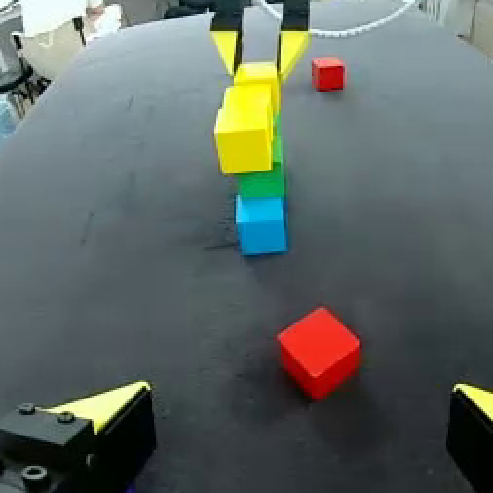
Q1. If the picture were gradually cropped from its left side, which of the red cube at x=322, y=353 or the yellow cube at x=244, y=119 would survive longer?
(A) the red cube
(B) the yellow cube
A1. A

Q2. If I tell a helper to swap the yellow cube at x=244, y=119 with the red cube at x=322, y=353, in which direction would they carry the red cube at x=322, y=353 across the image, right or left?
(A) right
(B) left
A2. B

